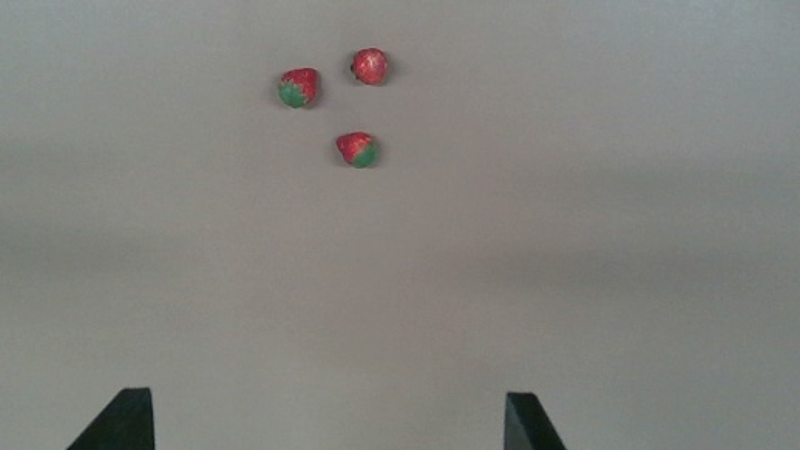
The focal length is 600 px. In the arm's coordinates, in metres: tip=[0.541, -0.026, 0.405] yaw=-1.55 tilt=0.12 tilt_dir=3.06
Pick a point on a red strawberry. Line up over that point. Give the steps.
Red strawberry: pixel (300, 84)
Spot straight below the gripper: (363, 153)
Gap right in the picture: about -0.054 m
Gap up in the picture: about 0.063 m
Picture right, in the arm's axes = (cos(yaw), sin(yaw)) = (cos(-1.55), sin(-1.55)) = (0.021, -1.000)
Picture up, in the arm's axes = (-sin(yaw), cos(yaw)) = (1.000, 0.021)
Move = gap right * picture right + gap up * picture up = -0.054 * (0.021, -1.000) + 0.063 * (1.000, 0.021) = (0.062, 0.055) m
Goal = tip + move = (0.541, -0.026) + (0.062, 0.055) = (0.603, 0.029) m
Distance to move = sqrt(0.062^2 + 0.055^2) = 0.083 m
Lined up before the move (within 0.02 m)? 0.083 >= 0.02, so no
